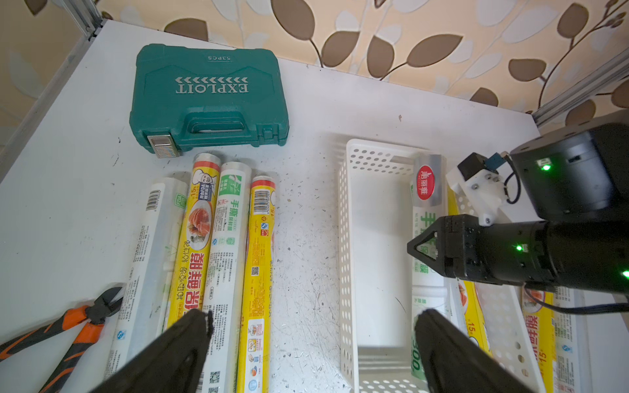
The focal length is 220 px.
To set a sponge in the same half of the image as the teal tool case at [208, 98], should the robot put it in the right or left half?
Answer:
Left.
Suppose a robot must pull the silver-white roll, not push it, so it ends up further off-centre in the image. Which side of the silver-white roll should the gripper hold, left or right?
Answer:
Right.
